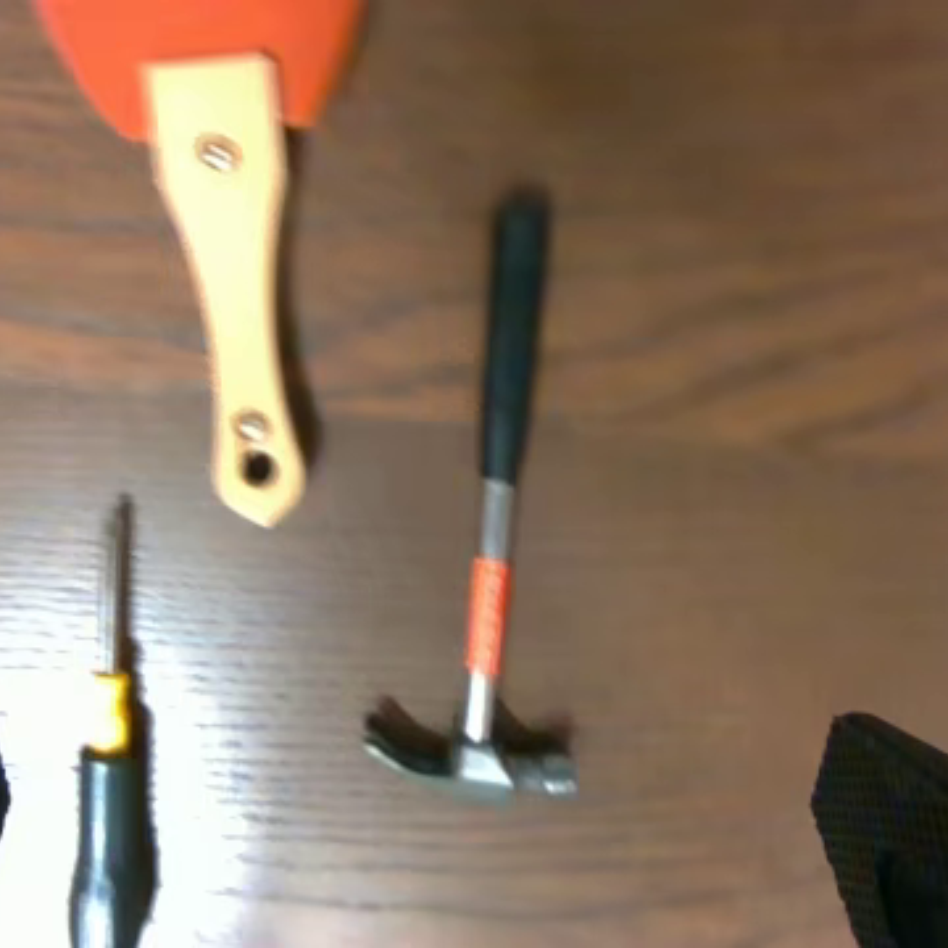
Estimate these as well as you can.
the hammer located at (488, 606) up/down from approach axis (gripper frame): Down 7.6 cm.
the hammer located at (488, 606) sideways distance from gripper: Right 2.5 cm.
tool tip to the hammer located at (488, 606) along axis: 14.9 cm.
